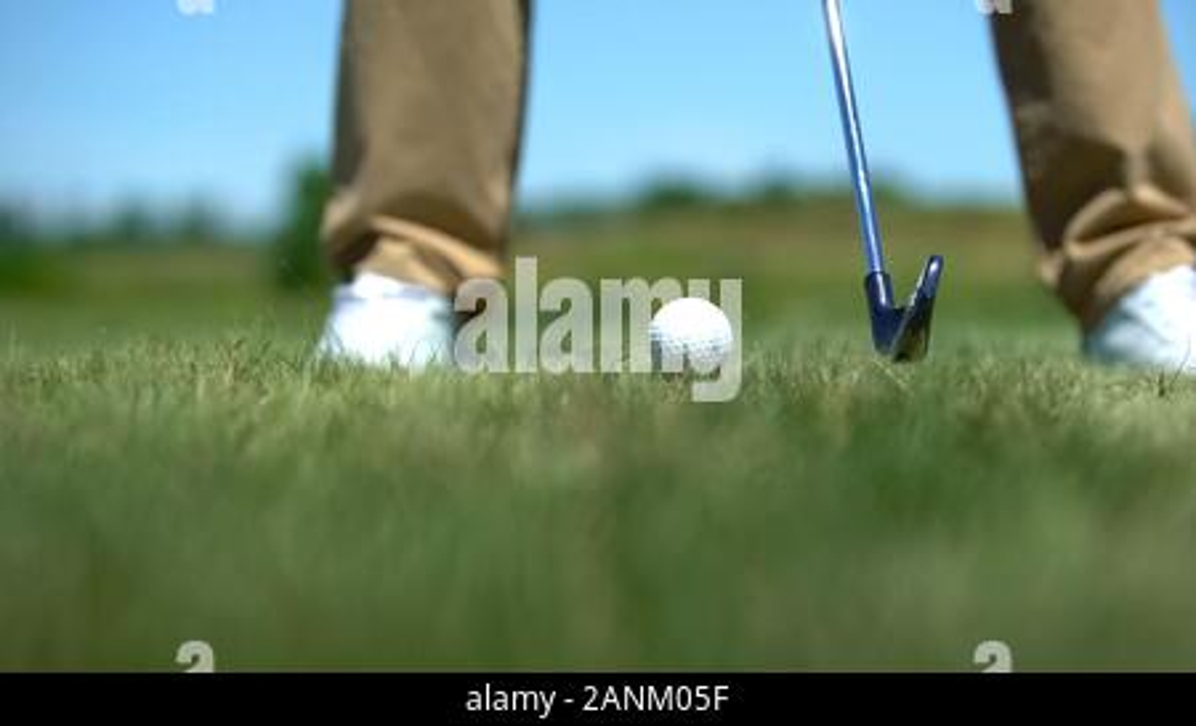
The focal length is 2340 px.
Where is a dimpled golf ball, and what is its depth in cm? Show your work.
Position in the image: (689, 336)
Edges: (649, 344), (732, 331)
Apparent size = sqrt((732 - 649)^2 + (344 - 331)^2) = 84 px
True size ≈ 4.3 cm
Depth = focal length * true size / apparent size = 2340 * 4.3 / 84 = 119.8 cm
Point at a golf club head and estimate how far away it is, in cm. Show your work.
Position in the image: (904, 320)
Edges: (891, 360), (934, 256)
Apparent size = sqrt((934 - 891)^2 + (360 - 256)^2) = 113 px
True size ≈ 5.6 cm
Depth = focal length * true size / apparent size = 2340 * 5.6 / 113 = 116.0 cm
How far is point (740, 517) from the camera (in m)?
0.83
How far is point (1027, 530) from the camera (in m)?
0.82
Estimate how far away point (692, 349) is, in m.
1.18
